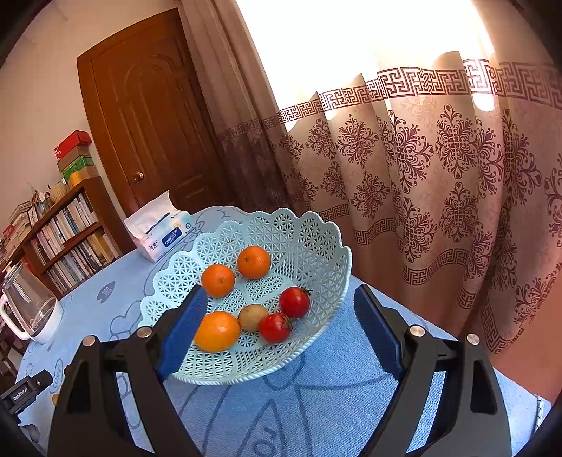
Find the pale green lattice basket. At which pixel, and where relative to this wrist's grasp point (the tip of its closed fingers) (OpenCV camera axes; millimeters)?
[316, 246], offset (39, -19, 98)

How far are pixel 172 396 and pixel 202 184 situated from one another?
4.422 feet

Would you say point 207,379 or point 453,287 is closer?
point 207,379

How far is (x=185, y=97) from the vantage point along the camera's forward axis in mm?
1114

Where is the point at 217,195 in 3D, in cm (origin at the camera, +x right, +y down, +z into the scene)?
(-41.1, -23.0, 140.0)

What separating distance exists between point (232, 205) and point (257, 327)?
4.251 ft

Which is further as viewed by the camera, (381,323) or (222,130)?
(222,130)

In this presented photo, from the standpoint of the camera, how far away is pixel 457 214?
35.4 centimetres

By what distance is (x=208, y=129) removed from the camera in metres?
1.247

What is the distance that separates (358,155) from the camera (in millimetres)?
506

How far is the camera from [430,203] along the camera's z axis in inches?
12.79

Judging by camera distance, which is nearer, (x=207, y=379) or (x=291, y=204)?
(x=207, y=379)

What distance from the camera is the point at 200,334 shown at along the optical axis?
16.5 centimetres

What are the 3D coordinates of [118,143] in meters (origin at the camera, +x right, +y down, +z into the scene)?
(-1.039, -0.563, 1.028)

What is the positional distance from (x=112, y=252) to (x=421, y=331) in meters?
1.475

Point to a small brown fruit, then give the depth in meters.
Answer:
(253, 317), 0.179 meters

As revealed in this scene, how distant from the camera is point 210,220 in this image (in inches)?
18.16

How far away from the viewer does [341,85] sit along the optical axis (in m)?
0.435

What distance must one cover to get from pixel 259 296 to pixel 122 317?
0.238m
